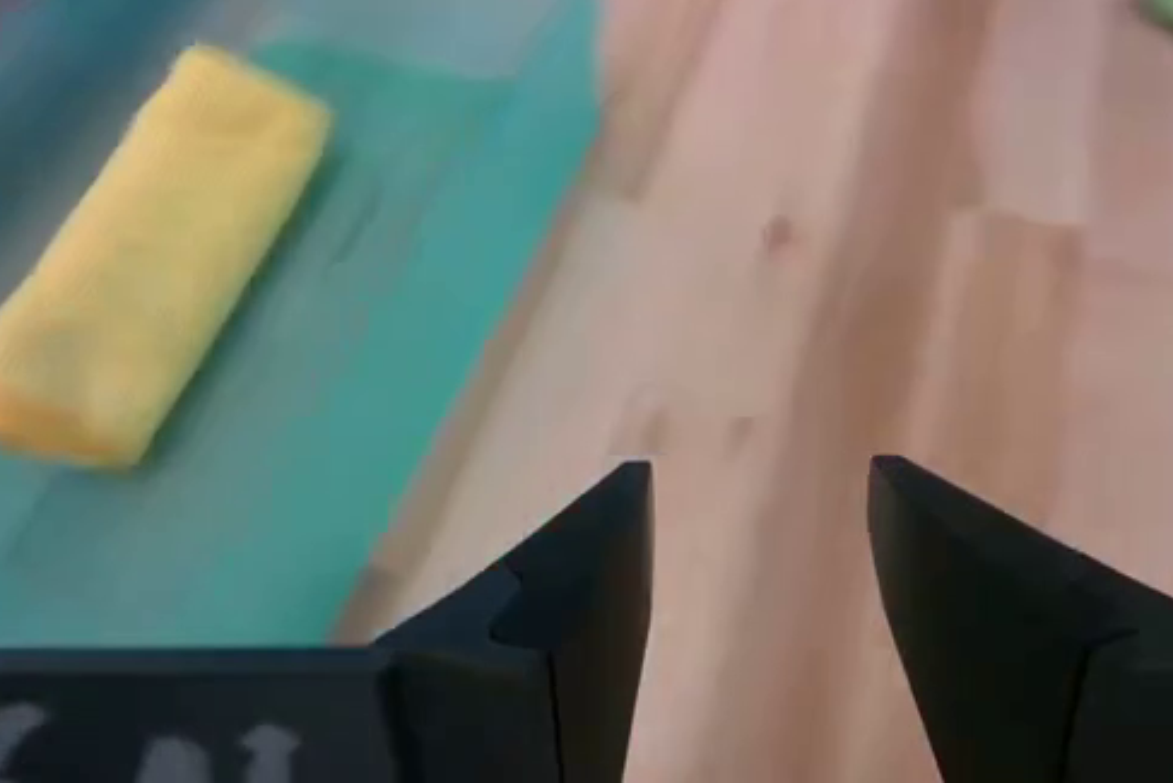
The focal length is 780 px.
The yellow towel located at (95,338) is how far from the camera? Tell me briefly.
The depth of the yellow towel located at (95,338) is 0.230 m.
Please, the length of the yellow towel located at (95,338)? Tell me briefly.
At its longest, the yellow towel located at (95,338) measures roughly 0.147 m.
